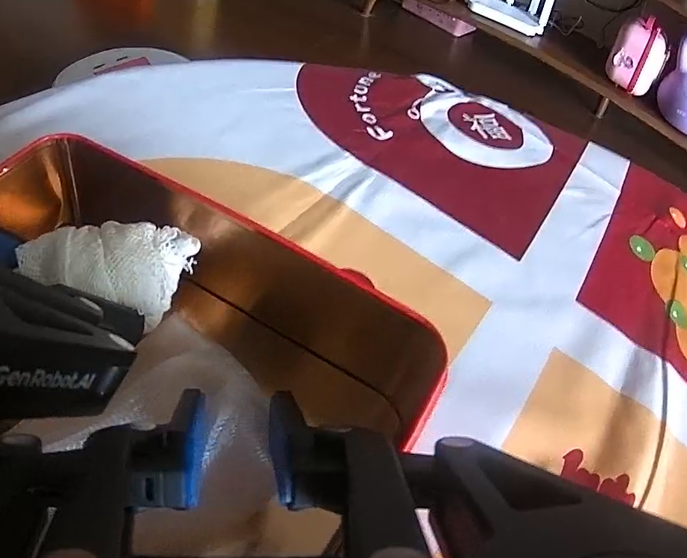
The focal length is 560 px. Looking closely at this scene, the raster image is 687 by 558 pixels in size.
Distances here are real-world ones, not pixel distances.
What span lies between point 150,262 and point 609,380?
0.745 feet

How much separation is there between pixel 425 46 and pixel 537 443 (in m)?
1.573

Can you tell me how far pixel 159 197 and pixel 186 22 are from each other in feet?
4.905

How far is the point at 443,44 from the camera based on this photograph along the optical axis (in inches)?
63.96

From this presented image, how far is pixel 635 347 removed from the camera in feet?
0.924

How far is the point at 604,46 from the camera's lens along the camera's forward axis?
4.874 feet

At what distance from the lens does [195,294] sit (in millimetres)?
232

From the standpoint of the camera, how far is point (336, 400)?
0.709ft

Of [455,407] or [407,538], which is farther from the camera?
[455,407]

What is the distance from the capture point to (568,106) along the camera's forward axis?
60.02 inches

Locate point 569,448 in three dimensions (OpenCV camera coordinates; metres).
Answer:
(0.105, 0.075, 0.232)

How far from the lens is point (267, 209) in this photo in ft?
0.951

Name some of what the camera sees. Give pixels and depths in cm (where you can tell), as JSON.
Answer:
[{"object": "box", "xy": [429, 362], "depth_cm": 17.6}, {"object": "flat white cloth", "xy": [204, 362]}]

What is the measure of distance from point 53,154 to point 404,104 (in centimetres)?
25.4

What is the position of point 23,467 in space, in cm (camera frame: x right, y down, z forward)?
(-4.8, 3.0, 7.2)

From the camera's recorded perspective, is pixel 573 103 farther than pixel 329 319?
Yes

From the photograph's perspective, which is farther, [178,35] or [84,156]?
[178,35]

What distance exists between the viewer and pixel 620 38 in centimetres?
126.3
